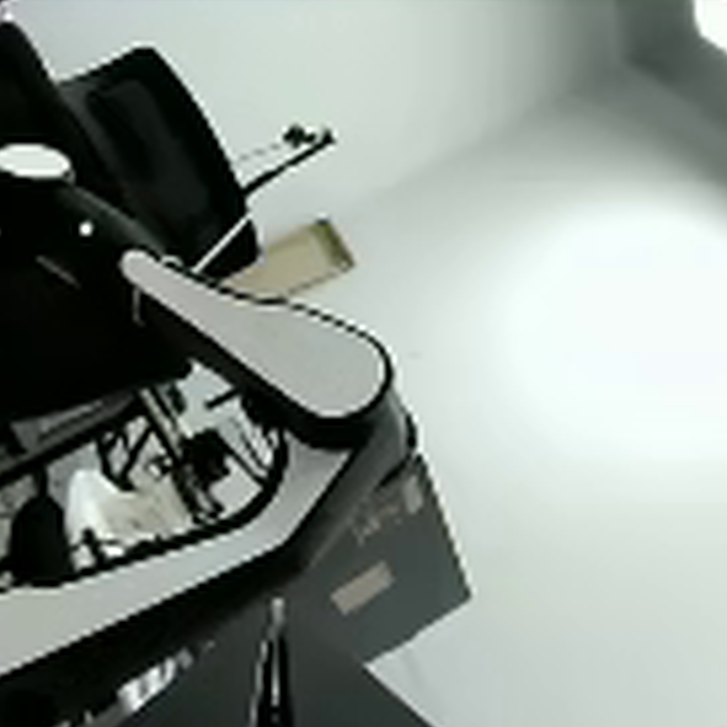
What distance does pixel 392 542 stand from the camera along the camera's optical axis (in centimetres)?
177.3

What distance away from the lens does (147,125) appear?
1559 millimetres

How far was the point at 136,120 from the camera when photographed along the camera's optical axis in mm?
1547

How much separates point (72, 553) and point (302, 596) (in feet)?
1.353

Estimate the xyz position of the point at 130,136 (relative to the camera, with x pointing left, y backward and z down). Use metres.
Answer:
(0.280, -1.557, -0.274)

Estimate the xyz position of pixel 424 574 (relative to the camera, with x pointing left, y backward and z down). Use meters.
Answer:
(-0.093, -1.937, 0.319)

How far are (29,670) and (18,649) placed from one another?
0.014 m

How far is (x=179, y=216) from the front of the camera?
165.8 cm

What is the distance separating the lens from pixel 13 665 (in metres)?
0.671

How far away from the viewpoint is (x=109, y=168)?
5.075 feet

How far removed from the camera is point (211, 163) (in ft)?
5.367

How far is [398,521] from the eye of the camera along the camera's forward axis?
172.7cm

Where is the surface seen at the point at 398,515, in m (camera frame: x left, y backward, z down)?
(-0.046, -1.709, 0.203)

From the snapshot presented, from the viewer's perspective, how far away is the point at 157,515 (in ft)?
7.220
